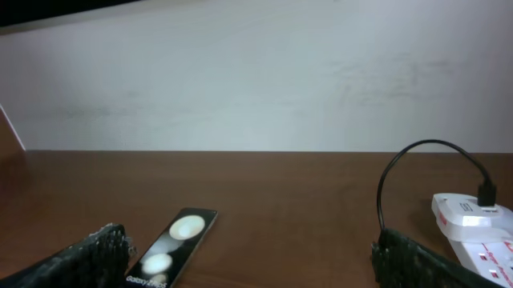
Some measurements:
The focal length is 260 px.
1. If a zoomed-in crop is centered on the white adapter and I want it on the phone instead, which way do I slide the crop, left or right?
Left.
2. In this photo, which edge of the white adapter faces toward the phone: right or left?
Left.
3. If the robot must leave behind whichever item appears nearer the top of the photo, which of the phone or the white adapter does it take?
The phone.
